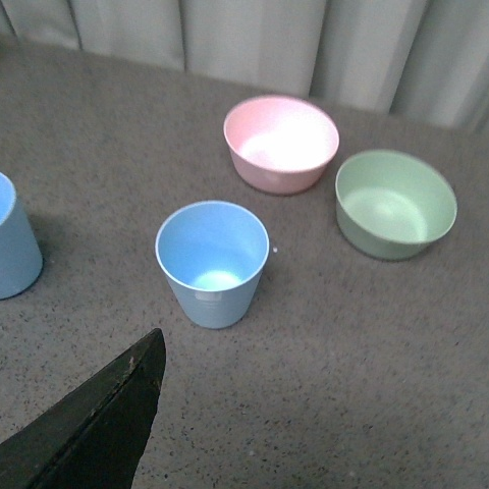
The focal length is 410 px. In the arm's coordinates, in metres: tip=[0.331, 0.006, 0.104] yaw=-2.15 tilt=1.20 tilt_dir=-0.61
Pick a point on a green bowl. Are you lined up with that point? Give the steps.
Green bowl: at (396, 204)
Going straight down, the gripper lands at: (271, 485)
Offset right in the image ≈ 0.122 m
Offset up in the image ≈ 0.268 m
Image right, in the arm's axes = (cos(yaw), sin(yaw)) = (cos(-2.15), sin(-2.15)) = (-0.547, -0.837)
Image up, in the arm's axes = (-sin(yaw), cos(yaw)) = (0.837, -0.547)
Move = offset right × image right + offset up × image up = 0.122 × (-0.547, -0.837) + 0.268 × (0.837, -0.547) = (0.158, -0.249) m
Goal = tip + move = (0.331, 0.006) + (0.158, -0.249) = (0.489, -0.243) m
Distance to move = √(0.158² + (-0.249)²) = 0.295 m
Lined up (within 0.02 m)? 0.295 ≥ 0.02, so no
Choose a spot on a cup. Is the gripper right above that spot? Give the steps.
Cup: at (2, 252)
Going straight down, the gripper lands at: (271, 485)
Offset right in the image ≈ -0.197 m
Offset up in the image ≈ 0.126 m
Image right, in the arm's axes = (cos(yaw), sin(yaw)) = (cos(-2.15), sin(-2.15)) = (-0.547, -0.837)
Image up, in the arm's axes = (-sin(yaw), cos(yaw)) = (0.837, -0.547)
Move = offset right × image right + offset up × image up = -0.197 × (-0.547, -0.837) + 0.126 × (0.837, -0.547) = (0.213, 0.096) m
Goal = tip + move = (0.331, 0.006) + (0.213, 0.096) = (0.544, 0.102) m
Distance to move = √(0.213² + 0.096²) = 0.234 m
Lined up (within 0.02 m)? 0.234 ≥ 0.02, so no
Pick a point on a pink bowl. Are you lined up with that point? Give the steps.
Pink bowl: at (281, 138)
Going straight down, the gripper lands at: (271, 485)
Offset right in the image ≈ -0.005 m (measured parallel to the ground, though from here the point appears right of the landing spot)
Offset up in the image ≈ 0.354 m
Image right, in the arm's axes = (cos(yaw), sin(yaw)) = (cos(-2.15), sin(-2.15)) = (-0.547, -0.837)
Image up, in the arm's axes = (-sin(yaw), cos(yaw)) = (0.837, -0.547)
Move = offset right × image right + offset up × image up = -0.005 × (-0.547, -0.837) + 0.354 × (0.837, -0.547) = (0.299, -0.189) m
Goal = tip + move = (0.331, 0.006) + (0.299, -0.189) = (0.630, -0.183) m
Distance to move = √(0.299² + (-0.189)²) = 0.354 m
Lined up (within 0.02 m)? 0.354 ≥ 0.02, so no
